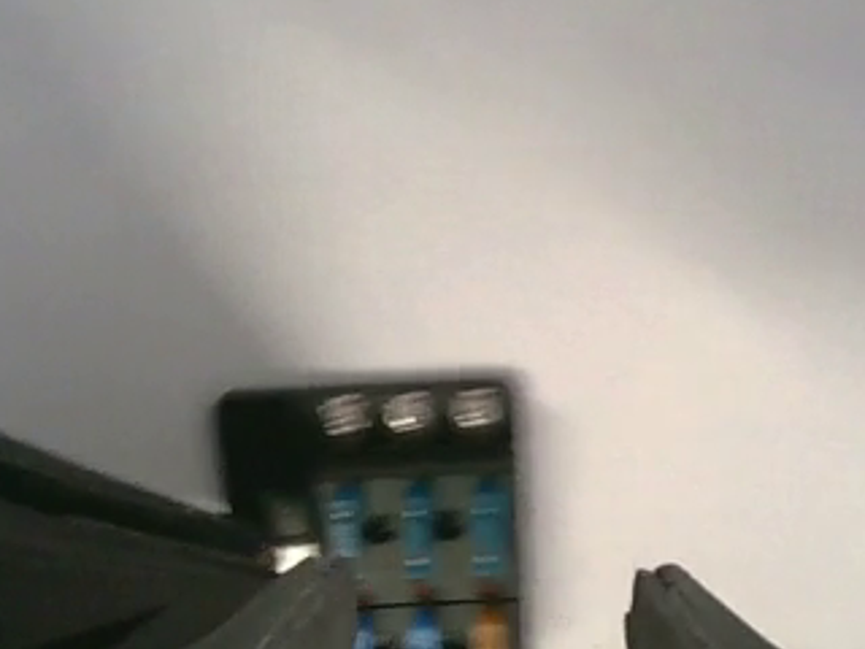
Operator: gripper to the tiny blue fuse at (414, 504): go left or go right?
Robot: left
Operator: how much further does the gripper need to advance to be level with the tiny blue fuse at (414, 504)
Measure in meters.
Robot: 0.060 m
